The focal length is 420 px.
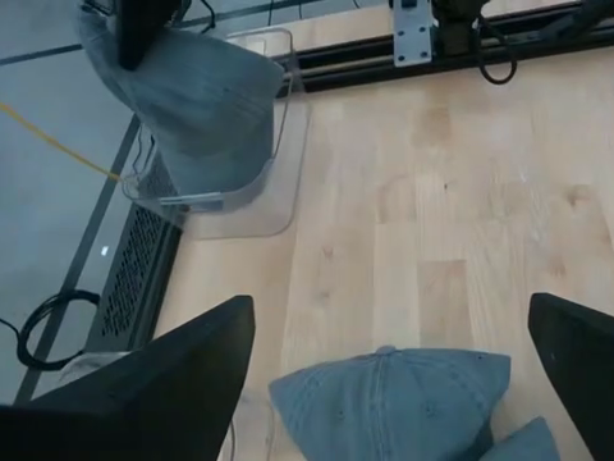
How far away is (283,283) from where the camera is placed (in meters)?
0.465

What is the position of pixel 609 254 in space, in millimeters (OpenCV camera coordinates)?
(289, 23, 366)

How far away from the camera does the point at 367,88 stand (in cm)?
58.4

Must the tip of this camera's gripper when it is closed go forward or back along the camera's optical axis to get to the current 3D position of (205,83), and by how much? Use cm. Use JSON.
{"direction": "forward", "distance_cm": 23.9}

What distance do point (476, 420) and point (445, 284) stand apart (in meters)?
0.155

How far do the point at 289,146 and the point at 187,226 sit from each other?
0.170m

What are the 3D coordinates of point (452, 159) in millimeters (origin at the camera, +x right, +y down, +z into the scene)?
(173, -85, 479)

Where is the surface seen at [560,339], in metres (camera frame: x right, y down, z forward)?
(0.057, 0.025, 0.087)

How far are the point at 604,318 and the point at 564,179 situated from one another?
1.337 feet

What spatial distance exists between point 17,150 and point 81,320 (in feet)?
4.551

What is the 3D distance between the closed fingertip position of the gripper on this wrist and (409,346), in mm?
301

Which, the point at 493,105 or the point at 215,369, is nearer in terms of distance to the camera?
the point at 215,369

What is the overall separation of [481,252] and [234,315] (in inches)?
14.55

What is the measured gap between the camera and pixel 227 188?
1.450 feet

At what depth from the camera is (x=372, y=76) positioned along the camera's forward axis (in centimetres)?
58.0

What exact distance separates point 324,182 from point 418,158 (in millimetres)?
120

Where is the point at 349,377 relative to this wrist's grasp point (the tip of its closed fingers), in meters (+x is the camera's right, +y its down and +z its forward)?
(0.011, 0.090, 0.201)

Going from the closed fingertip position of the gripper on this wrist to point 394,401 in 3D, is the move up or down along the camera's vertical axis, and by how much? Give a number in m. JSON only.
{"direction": "down", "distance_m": 0.098}

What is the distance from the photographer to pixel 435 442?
26.9cm

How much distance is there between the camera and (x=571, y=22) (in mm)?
485

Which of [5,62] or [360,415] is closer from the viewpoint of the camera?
[360,415]

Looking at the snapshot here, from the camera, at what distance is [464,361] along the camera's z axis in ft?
0.955

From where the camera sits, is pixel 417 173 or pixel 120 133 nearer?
pixel 417 173

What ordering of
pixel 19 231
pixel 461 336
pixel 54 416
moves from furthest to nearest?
pixel 19 231 > pixel 461 336 > pixel 54 416

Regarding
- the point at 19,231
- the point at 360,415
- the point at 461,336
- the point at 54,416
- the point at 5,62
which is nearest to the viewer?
the point at 54,416

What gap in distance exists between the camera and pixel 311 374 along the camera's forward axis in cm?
33.5

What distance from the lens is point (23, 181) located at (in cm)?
222.4
